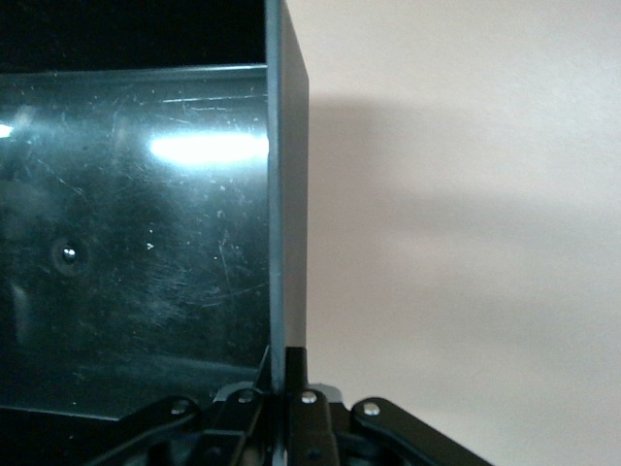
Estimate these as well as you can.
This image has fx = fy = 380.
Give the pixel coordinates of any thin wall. (x=286, y=194)
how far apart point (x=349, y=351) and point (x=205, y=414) 23.4 centimeters
